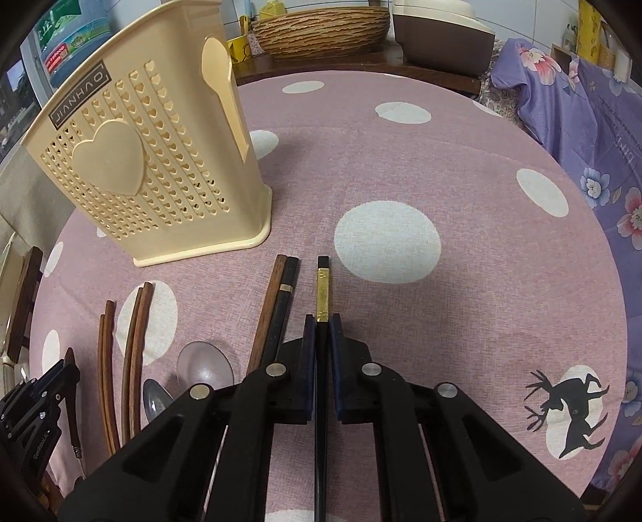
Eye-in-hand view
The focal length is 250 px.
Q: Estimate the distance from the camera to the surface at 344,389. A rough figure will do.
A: 3 inches
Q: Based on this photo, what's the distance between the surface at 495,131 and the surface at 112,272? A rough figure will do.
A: 18 inches
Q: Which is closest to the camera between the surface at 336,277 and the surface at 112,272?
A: The surface at 336,277
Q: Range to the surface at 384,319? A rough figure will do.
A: 5 inches
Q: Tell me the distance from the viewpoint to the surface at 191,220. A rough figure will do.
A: 5 inches
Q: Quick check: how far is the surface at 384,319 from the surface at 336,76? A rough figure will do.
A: 17 inches
